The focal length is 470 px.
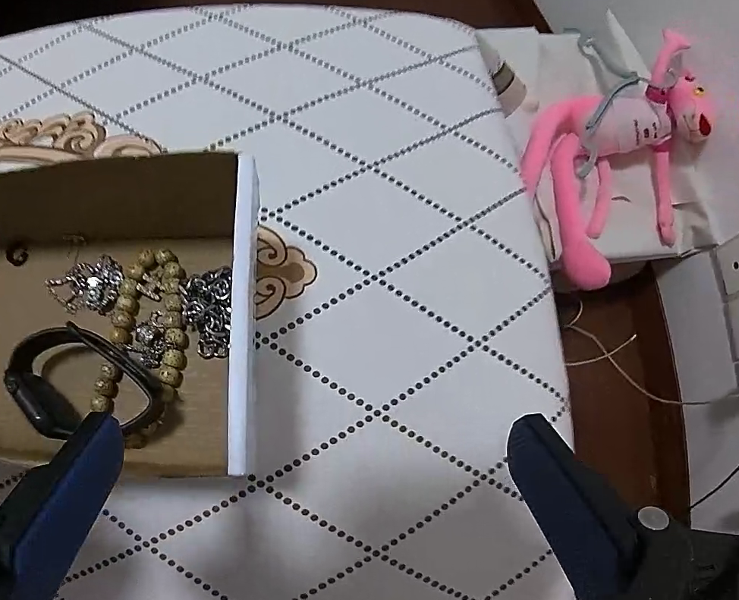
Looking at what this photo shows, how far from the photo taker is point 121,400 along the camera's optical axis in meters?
0.193

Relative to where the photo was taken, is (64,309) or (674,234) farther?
(674,234)

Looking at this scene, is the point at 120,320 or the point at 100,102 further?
the point at 100,102

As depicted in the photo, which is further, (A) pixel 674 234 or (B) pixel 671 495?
(B) pixel 671 495

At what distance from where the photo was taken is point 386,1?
3.137 feet

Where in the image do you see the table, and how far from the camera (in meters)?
[379,224], 0.248 meters

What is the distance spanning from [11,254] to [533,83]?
715mm

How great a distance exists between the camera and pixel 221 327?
0.682ft

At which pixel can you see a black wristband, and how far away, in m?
(44, 387), 0.174 m

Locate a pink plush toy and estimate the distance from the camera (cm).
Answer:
(621, 132), 58.0 cm

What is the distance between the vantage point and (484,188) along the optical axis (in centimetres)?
26.7

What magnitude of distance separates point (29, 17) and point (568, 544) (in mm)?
1359

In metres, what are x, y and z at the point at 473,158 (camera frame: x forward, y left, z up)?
(0.274, -0.065, 0.085)

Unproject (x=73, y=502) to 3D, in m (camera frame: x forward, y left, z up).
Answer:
(0.074, 0.058, -0.042)

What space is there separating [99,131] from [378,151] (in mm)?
171

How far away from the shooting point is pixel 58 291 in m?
0.203

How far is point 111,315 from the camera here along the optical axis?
0.669 feet

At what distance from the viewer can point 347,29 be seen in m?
0.297

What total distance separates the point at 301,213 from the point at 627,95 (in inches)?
23.55

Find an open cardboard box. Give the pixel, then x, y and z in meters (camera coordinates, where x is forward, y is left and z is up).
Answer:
(244,315), at (0.148, 0.040, -0.005)

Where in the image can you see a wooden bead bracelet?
(158, 315)

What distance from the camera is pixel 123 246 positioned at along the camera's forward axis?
216 millimetres
